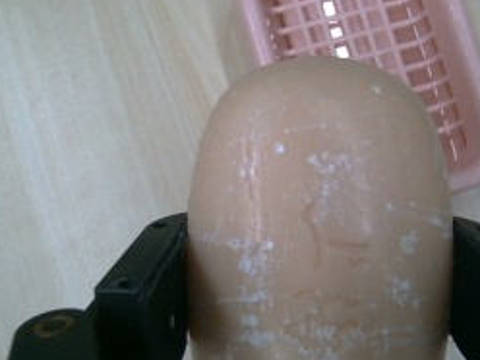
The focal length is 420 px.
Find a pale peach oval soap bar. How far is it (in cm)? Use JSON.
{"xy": [318, 258], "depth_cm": 6.9}
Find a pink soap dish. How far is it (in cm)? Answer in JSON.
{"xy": [390, 22], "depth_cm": 17.7}
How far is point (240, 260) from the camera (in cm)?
7.1
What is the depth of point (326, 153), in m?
0.070
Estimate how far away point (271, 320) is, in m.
0.070
